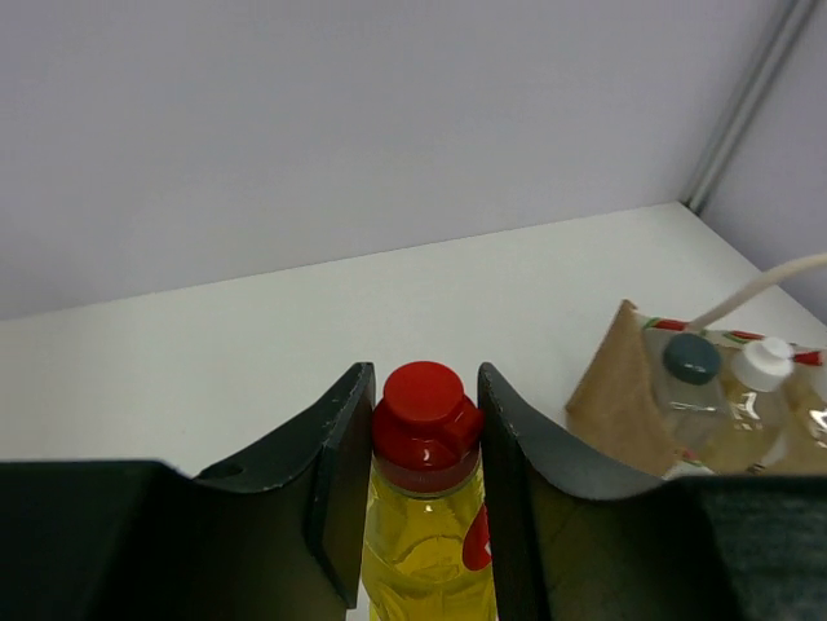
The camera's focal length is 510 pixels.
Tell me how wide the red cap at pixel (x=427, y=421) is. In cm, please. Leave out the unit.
2.6
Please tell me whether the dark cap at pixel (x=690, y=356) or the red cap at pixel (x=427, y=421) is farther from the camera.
dark cap
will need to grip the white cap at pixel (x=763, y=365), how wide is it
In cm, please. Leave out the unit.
3.7
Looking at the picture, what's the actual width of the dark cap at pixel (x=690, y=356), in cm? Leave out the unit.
3.6
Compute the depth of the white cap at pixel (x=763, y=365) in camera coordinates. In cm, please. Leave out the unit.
33.1
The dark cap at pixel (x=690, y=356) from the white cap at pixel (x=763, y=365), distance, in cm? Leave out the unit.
4.6
